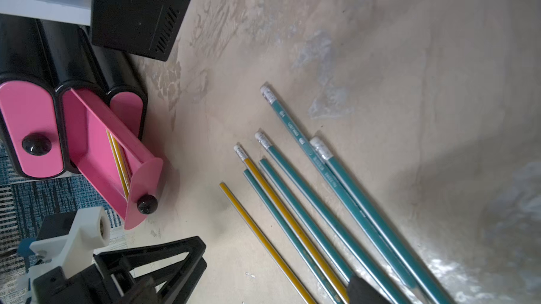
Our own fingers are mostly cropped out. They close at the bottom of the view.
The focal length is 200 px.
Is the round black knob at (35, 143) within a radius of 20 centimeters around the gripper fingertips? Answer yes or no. no
